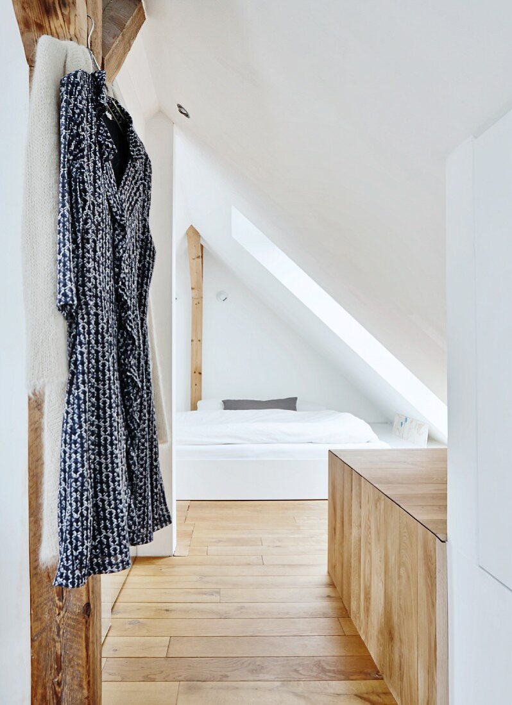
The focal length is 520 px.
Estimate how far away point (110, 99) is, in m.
1.19
